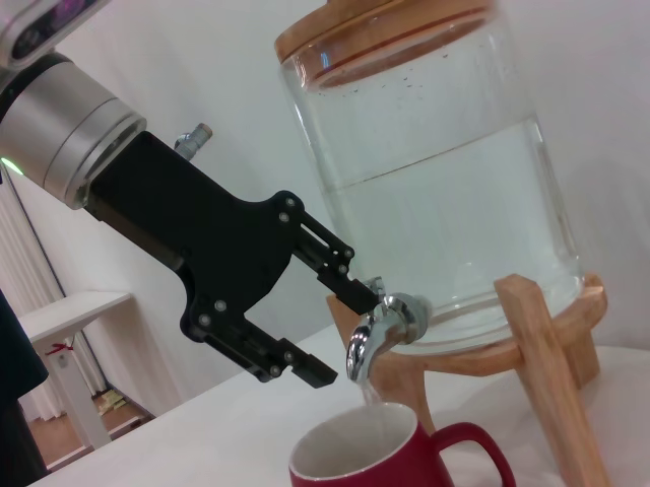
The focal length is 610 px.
(1) depth of the faucet located at (374, 327)
Reply in plain English.
Solution: It's 390mm away.
(2) Determine whether the surface at (40, 72) or the surface at (400, 423) is closer to the camera. Reply in plain English.
Solution: The closer one is the surface at (40, 72).
(3) How far from the camera would you say the surface at (467, 186) is? Reply in plain English.
Solution: It's about 376mm away.
